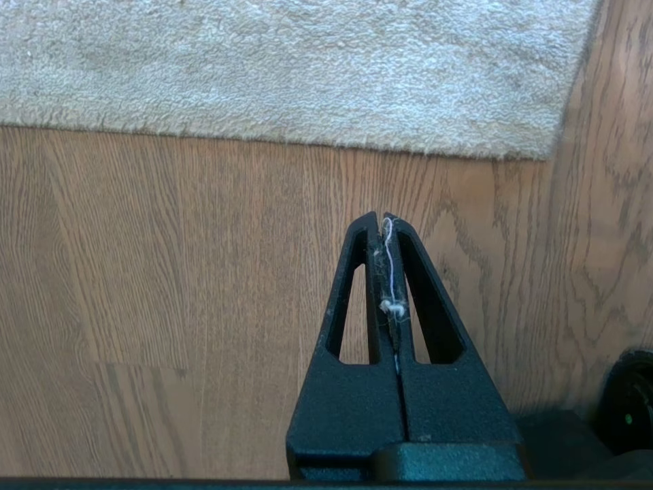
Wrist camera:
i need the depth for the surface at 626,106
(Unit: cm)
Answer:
38.7 centimeters
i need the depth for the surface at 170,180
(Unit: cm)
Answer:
44.5 centimeters
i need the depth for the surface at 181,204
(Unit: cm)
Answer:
45.4 centimeters
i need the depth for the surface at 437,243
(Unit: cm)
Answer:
45.3 centimeters
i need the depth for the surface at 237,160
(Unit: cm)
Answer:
43.2 centimeters
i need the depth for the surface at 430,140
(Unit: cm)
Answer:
38.8 centimeters
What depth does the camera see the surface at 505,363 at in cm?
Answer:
50.5 centimeters
